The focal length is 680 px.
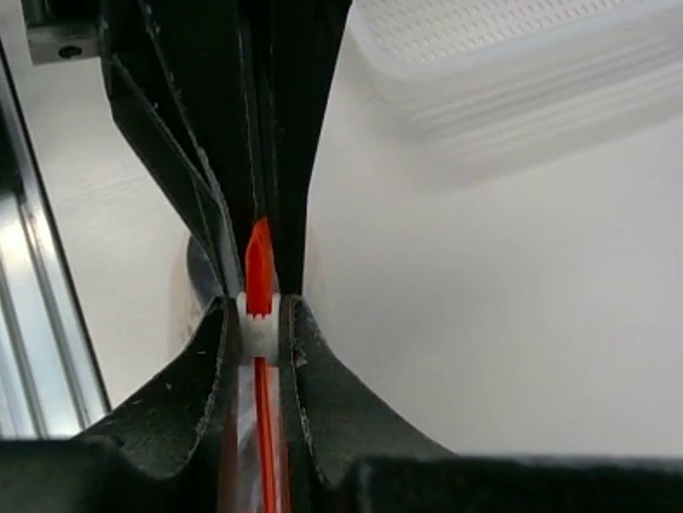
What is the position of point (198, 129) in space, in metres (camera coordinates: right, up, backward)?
(-0.029, 0.026, -0.135)

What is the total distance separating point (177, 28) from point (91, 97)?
0.463 m

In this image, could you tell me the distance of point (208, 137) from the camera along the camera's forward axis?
13.6 centimetres

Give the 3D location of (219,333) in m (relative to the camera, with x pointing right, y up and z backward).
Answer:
(-0.021, -0.013, -0.118)

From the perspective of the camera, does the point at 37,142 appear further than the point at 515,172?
No

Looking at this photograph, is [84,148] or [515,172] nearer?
[84,148]

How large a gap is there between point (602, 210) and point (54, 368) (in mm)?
441

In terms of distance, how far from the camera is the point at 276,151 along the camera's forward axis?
144 mm

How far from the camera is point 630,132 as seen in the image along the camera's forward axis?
594 millimetres

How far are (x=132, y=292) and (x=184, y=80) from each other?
0.391 m

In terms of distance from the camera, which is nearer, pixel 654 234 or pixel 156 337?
pixel 156 337

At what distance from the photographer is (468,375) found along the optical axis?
0.510 metres

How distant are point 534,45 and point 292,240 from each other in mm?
389

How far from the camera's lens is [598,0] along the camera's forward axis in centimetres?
62.7

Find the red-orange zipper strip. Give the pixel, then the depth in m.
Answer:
(259, 262), 0.145 m

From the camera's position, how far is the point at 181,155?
0.164m

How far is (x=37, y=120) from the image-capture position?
528 mm

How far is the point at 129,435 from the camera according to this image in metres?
0.076
